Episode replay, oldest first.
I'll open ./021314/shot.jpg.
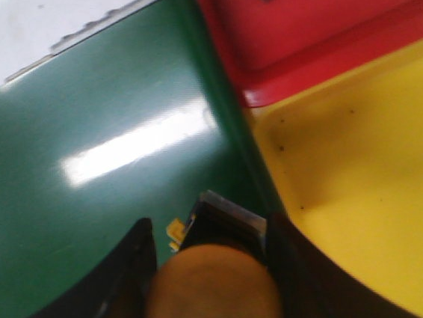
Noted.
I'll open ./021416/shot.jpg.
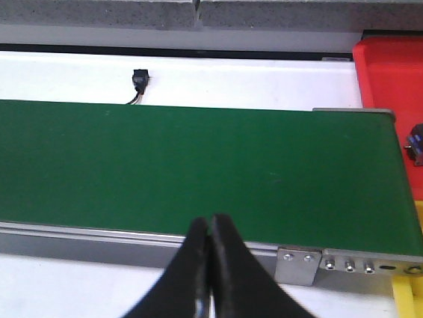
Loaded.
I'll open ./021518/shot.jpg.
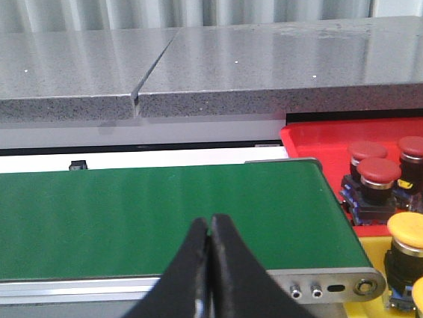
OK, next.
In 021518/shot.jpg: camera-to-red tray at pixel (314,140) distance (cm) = 55
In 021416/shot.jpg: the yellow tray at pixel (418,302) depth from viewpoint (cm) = 32
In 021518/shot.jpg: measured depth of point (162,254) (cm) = 27
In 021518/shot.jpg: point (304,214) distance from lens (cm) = 31
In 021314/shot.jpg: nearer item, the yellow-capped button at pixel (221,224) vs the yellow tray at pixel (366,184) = yellow-capped button
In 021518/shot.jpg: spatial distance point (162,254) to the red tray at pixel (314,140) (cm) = 35
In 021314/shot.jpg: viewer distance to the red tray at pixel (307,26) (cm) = 24
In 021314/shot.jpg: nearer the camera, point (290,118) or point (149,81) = point (149,81)
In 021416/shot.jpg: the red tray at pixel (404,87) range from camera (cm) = 48
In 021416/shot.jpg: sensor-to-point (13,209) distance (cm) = 33
